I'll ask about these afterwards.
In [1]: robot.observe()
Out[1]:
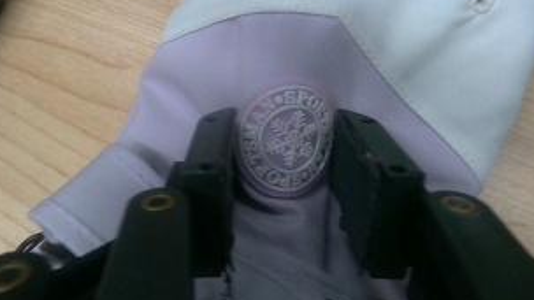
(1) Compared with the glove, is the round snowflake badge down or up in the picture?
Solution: down
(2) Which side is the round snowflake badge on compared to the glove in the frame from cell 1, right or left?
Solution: left
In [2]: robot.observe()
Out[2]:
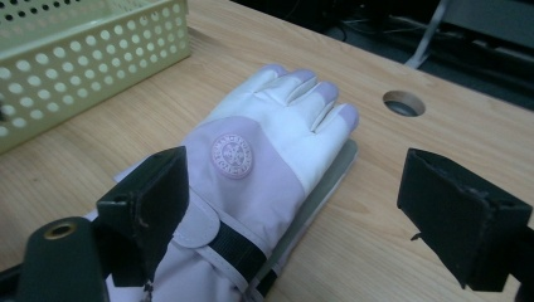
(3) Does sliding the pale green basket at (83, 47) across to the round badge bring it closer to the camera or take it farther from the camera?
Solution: closer
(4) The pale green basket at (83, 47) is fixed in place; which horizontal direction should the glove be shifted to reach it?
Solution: left
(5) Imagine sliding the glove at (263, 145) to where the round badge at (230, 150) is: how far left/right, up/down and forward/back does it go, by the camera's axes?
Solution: 2.0 cm to the left, then 0.3 cm down, then 1.5 cm back
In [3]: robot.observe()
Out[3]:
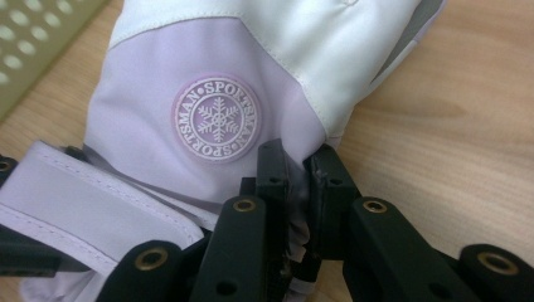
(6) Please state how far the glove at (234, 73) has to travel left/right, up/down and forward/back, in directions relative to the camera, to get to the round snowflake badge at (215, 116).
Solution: 0.6 cm to the left, then 1.2 cm down, then 0.2 cm forward
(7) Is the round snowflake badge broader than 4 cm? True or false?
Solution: false
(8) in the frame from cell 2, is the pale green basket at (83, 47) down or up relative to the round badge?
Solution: up
